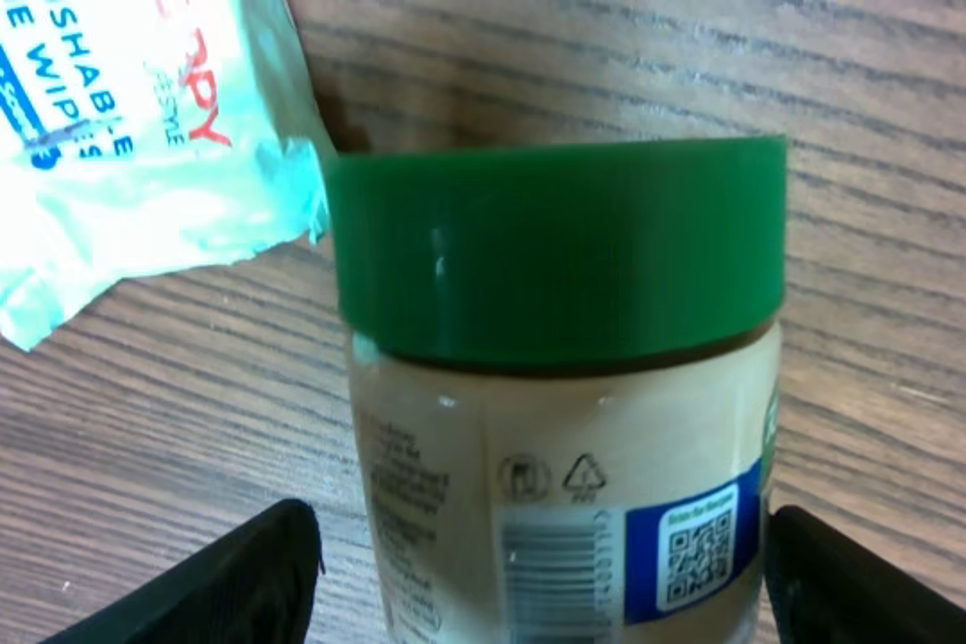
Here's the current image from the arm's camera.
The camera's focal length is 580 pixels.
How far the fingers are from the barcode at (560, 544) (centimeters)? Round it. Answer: The fingertips are 3 centimeters from the barcode at (560, 544).
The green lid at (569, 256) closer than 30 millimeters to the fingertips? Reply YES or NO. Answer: NO.
